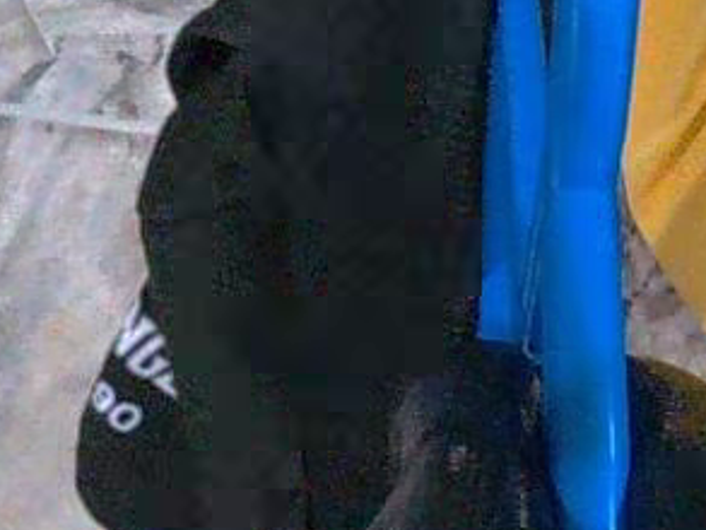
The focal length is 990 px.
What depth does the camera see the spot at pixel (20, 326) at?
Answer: ~1102 mm
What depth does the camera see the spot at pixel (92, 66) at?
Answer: ~1464 mm
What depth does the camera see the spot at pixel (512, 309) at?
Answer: ~126 mm
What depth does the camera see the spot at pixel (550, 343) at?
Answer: ~77 mm
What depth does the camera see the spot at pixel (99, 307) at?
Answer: ~1124 mm
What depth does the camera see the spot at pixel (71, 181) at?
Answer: ~1277 mm
